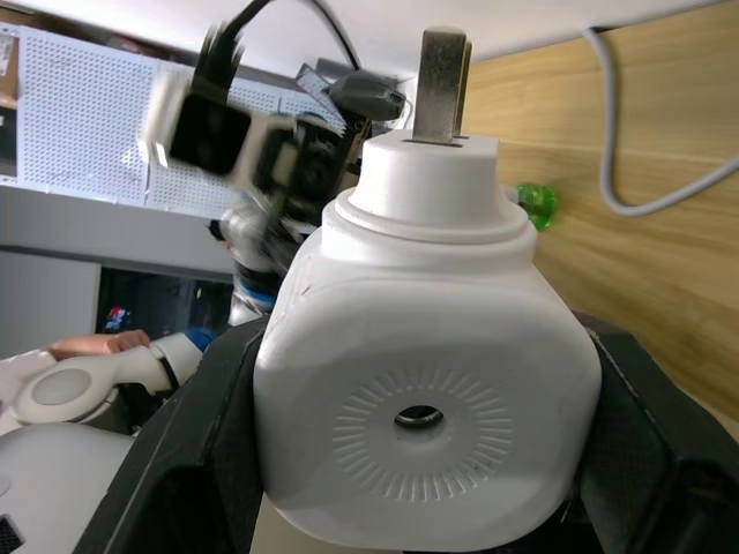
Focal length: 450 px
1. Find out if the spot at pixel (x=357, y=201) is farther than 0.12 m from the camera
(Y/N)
N
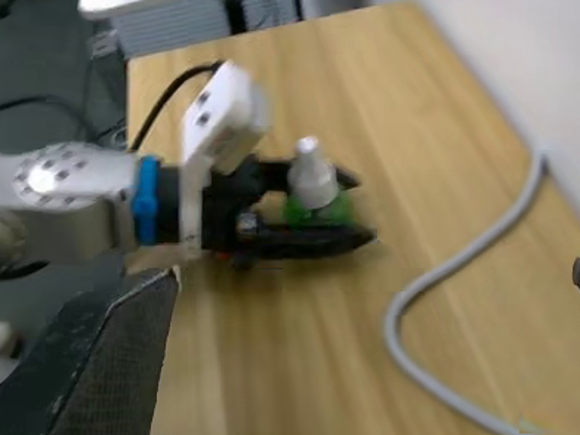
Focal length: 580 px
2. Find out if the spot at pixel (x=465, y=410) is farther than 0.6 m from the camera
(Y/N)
N
